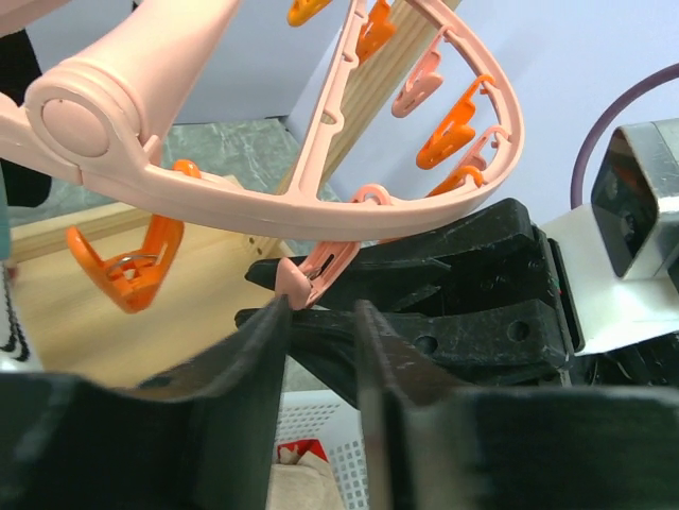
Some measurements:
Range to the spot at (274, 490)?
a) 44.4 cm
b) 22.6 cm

a

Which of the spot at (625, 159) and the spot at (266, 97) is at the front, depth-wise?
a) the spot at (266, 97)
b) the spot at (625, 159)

b

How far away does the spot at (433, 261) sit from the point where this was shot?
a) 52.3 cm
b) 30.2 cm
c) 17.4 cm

c

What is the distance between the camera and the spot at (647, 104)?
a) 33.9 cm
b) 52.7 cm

b

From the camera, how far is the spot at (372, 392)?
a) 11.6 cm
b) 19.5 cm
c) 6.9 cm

c

